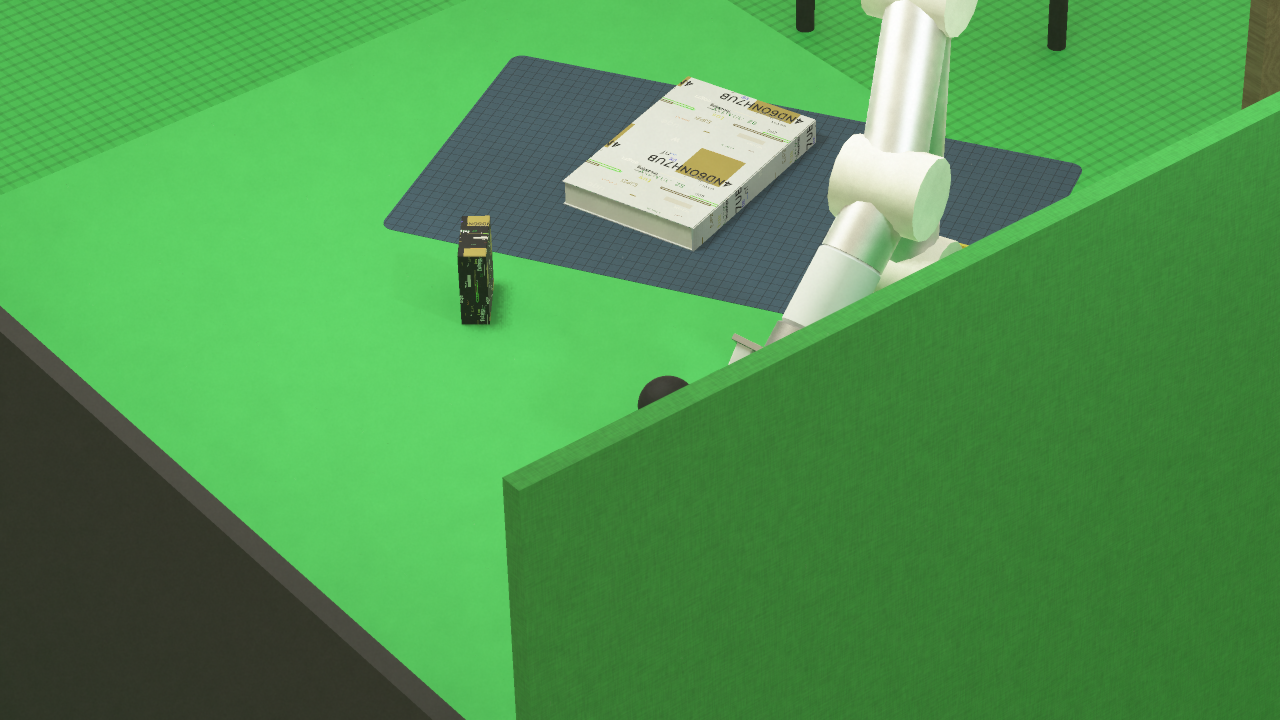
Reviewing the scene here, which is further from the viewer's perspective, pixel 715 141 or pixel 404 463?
pixel 715 141

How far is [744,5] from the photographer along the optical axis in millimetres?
5739

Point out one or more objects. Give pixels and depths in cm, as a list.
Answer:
- box (475, 270): 362.9 cm

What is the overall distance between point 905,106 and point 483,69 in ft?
3.047

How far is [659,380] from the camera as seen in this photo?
3497 millimetres

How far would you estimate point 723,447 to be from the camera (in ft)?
9.067

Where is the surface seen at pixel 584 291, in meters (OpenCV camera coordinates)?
(-0.055, -0.068, 3.709)

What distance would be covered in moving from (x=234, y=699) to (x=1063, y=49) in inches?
105.87

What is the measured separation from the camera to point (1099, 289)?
2.969 m

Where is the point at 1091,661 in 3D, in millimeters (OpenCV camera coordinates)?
(387, 259, 3219)

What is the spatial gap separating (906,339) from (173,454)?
0.934m

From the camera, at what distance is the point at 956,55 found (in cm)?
561.1

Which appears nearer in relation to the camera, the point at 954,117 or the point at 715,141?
the point at 715,141

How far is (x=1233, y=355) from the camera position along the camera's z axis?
3.134 m

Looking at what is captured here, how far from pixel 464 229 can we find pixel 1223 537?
0.834 metres

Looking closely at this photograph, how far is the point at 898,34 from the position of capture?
3.221 m

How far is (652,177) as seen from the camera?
3.815 meters
